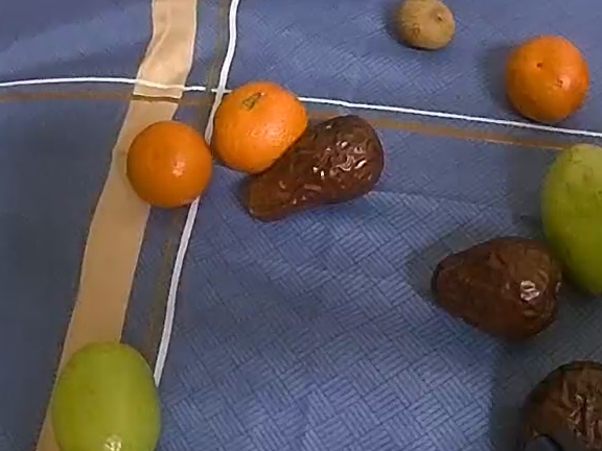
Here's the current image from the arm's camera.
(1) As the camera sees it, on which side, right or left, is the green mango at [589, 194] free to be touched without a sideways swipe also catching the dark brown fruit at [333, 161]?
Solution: Right.
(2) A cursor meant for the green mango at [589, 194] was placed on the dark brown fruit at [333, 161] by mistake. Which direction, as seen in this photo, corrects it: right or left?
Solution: Right.
